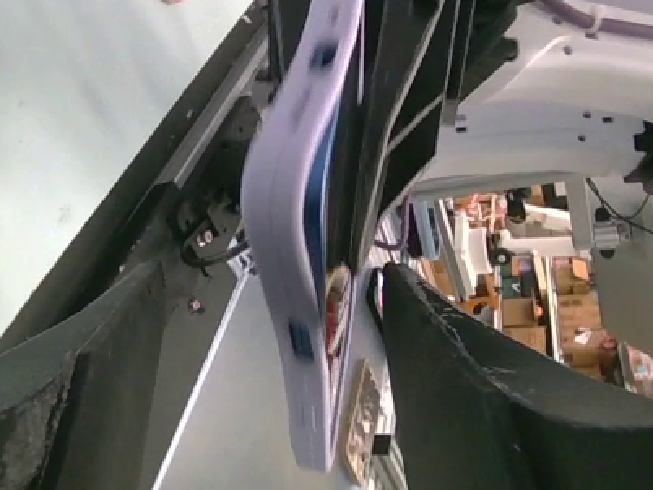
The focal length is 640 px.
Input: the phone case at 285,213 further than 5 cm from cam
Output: yep
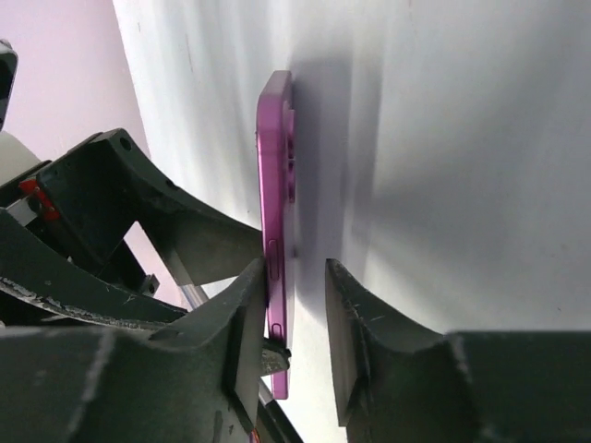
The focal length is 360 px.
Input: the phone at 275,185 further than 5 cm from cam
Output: yep
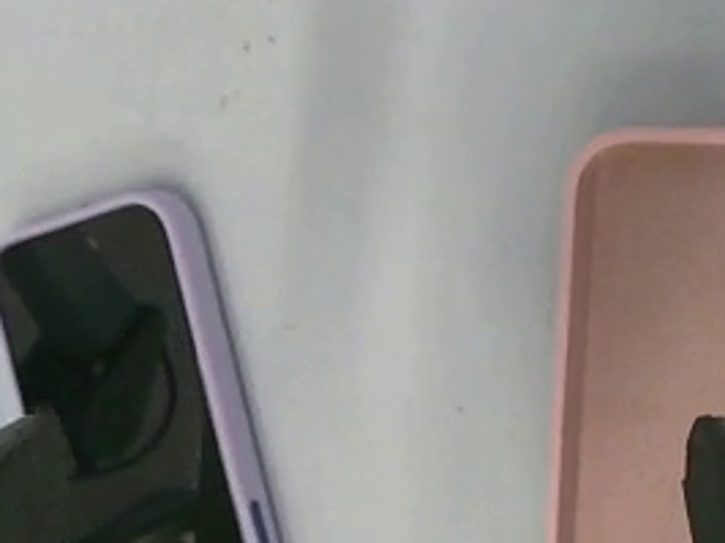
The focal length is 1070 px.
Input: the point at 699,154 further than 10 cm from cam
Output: yep
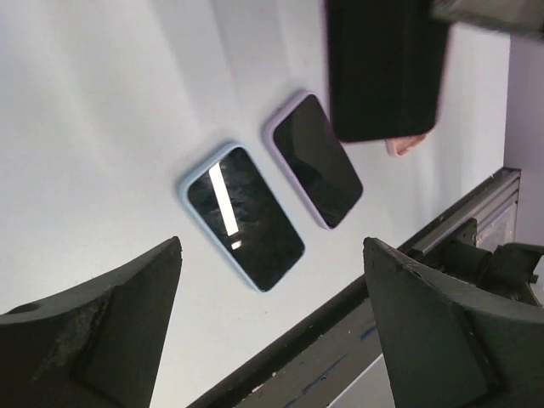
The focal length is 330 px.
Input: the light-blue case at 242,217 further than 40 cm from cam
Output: nope
